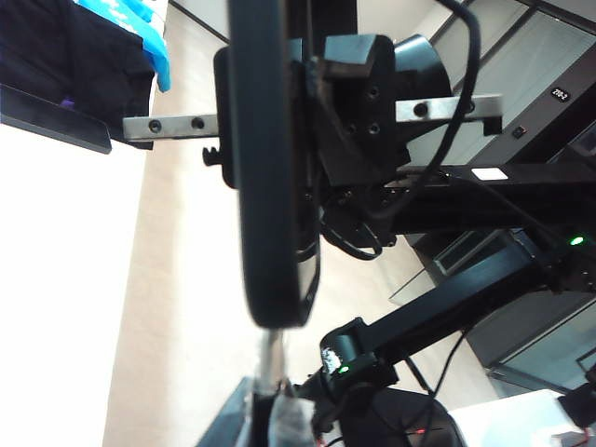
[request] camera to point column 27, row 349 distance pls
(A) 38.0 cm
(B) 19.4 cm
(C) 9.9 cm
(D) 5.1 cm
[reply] (A)
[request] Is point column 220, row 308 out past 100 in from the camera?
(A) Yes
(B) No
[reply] (B)
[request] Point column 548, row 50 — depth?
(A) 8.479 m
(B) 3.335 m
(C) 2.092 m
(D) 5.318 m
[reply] (B)
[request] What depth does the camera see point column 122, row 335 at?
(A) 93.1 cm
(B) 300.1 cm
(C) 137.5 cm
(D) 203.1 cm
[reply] (C)
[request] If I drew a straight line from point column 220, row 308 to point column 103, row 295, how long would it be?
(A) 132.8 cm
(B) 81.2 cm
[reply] (A)
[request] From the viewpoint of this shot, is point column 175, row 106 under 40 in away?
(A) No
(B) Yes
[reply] (A)
